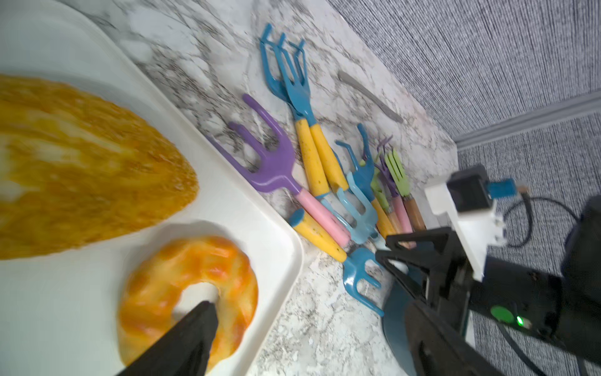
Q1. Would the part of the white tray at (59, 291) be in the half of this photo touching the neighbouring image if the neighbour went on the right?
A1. no

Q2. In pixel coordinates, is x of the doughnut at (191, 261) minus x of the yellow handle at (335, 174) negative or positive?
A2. negative

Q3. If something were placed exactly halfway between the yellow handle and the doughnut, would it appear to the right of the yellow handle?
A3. no

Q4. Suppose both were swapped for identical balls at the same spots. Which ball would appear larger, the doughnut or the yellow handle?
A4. the doughnut

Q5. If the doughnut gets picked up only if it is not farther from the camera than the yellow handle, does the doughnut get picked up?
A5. yes

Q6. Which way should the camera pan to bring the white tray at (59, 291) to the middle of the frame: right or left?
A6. left

